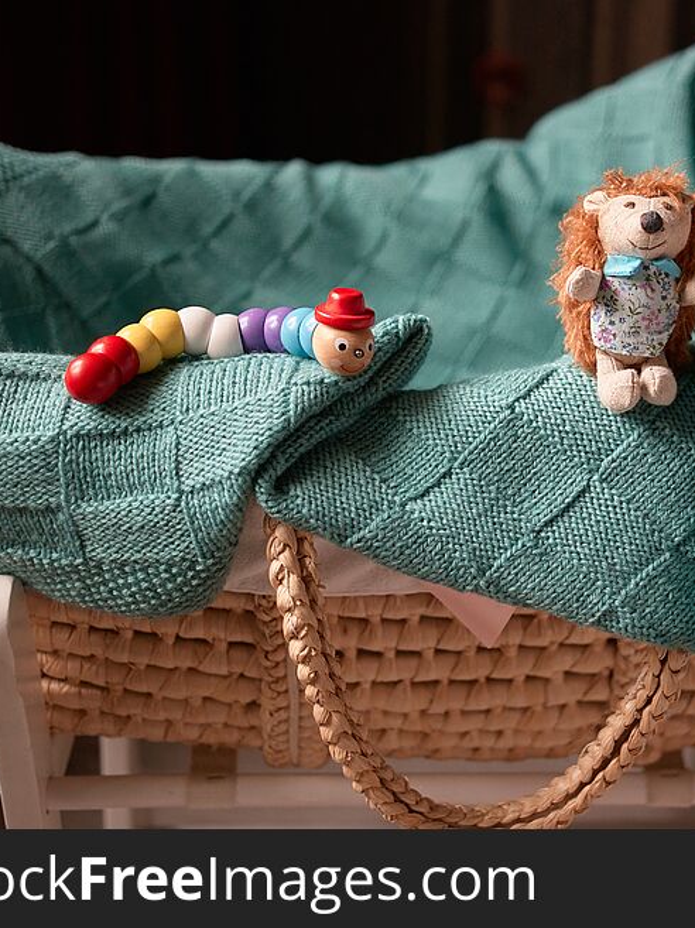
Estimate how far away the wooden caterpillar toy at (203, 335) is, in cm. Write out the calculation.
Edges: (67, 365), (373, 331)
Physical span ≈ 20.0 cm
Span in pixels = √((373 - 67)² + (365 - 331)²) = 308 px
Focal length ≈ 1270 px
Depth = focal length × physical span / span in pixels = 1270 × 20.0 / 308 = 82.5 cm
